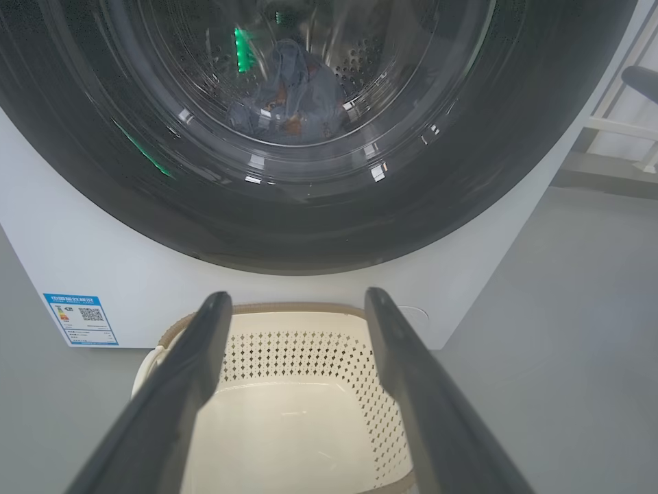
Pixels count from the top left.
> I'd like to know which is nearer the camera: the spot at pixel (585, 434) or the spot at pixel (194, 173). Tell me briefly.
I'd say the spot at pixel (194, 173).
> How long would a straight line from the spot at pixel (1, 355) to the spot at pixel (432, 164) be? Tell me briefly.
About 61.0 centimeters, straight-line.
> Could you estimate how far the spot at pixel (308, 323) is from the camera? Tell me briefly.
Depth: 44.2 centimeters.
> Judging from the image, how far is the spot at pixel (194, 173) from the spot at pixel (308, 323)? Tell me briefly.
Straight line: 24.4 centimeters.
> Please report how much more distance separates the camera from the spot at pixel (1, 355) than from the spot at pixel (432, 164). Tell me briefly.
Just about 11.7 centimeters.
